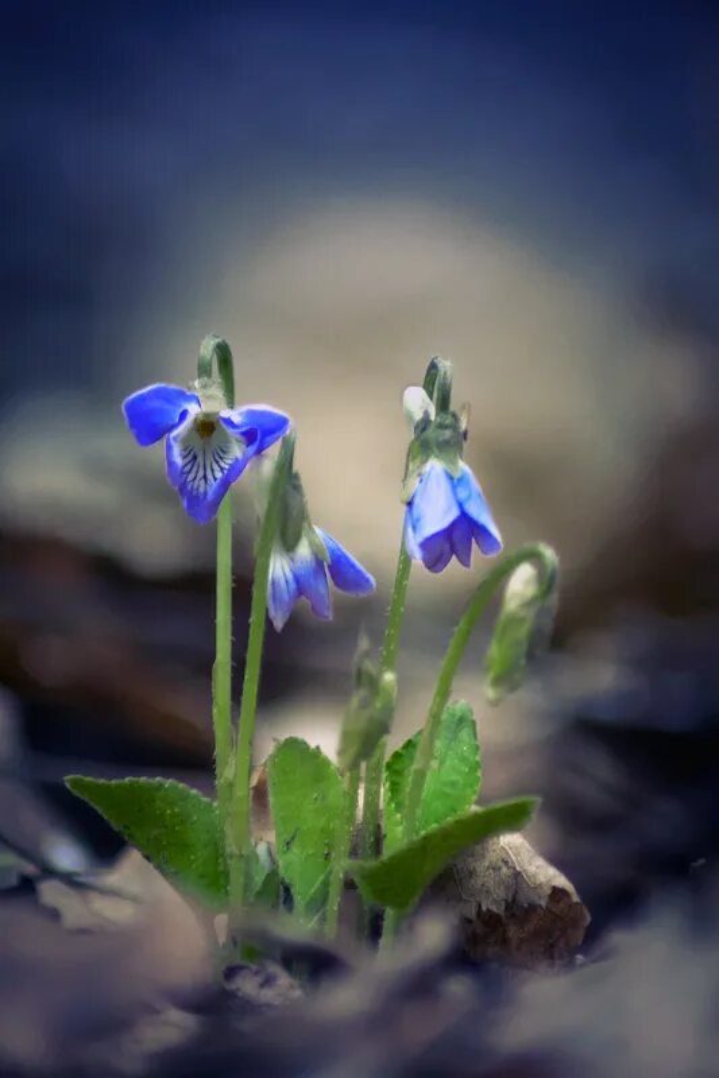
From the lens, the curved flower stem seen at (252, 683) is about 0.290 metres away.
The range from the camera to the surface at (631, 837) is 0.338 metres.
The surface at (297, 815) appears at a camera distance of 0.309 metres.
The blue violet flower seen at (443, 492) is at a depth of 0.288 metres.
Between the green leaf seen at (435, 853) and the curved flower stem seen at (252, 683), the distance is 0.028 metres.
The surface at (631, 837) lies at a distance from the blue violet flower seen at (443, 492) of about 0.072 metres.
